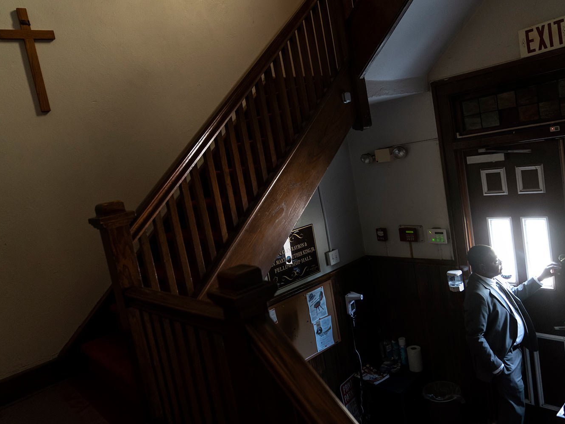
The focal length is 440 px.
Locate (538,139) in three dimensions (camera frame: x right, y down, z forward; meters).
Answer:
(2.10, -0.59, 3.65)

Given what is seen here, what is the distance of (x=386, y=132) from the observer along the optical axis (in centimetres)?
460

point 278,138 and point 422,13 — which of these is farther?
point 422,13

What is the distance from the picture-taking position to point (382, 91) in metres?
3.85

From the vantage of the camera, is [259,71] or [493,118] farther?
[493,118]

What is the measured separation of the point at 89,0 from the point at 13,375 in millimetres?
2508

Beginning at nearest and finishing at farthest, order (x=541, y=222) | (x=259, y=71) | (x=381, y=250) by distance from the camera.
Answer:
(x=259, y=71), (x=541, y=222), (x=381, y=250)

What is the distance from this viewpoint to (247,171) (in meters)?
2.57

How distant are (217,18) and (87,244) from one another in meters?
2.21

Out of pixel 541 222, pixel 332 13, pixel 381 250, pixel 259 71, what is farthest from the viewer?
pixel 381 250

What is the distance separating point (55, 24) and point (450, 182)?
350 cm

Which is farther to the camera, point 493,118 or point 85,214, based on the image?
point 493,118

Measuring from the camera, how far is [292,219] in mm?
2776

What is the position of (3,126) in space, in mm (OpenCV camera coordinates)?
(-1687, -519, 2655)

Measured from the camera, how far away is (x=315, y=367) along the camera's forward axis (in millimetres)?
4426

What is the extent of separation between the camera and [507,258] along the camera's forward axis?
404cm

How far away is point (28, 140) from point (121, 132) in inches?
24.7

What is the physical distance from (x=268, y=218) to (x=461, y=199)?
2389 mm

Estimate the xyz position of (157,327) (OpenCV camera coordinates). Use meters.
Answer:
(-0.51, 0.47, 1.79)

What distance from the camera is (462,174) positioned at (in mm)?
4175

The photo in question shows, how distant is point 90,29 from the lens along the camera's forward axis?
3056 mm

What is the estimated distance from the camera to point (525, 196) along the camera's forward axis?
12.6 feet

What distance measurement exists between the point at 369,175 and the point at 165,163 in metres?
2.37
